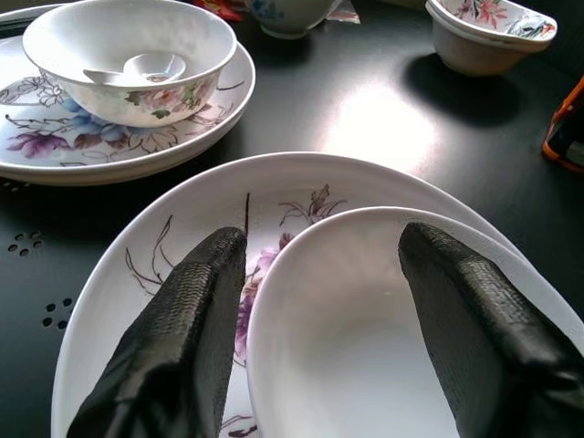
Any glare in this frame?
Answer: Yes, a bright reflection on the tabletop.
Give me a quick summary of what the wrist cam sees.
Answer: Black gripper fingers are at a white bowl on a floral plate, with more floral bowls and plates around it on a dark tabletop.
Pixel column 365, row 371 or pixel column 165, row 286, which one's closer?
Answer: Pixel column 165, row 286
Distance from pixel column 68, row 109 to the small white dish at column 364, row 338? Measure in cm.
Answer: Around 25.2 cm
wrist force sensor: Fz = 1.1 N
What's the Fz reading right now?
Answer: Fz is reading 1.1 N.
